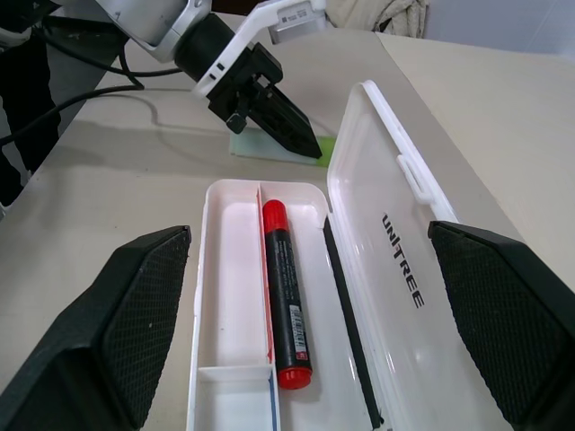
the red marker broader than 3 centimetres
Reply YES or NO.

NO

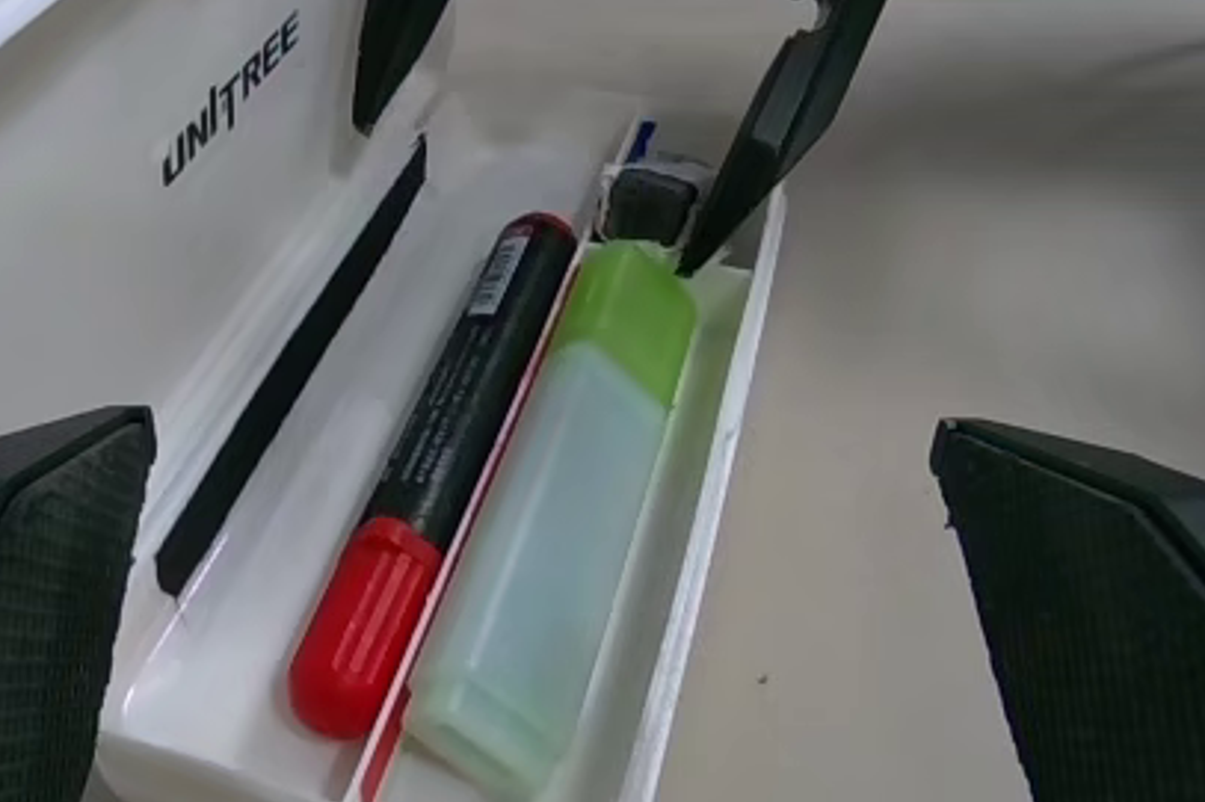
the highlighter broader than 5 centimetres
Reply YES or NO.

NO

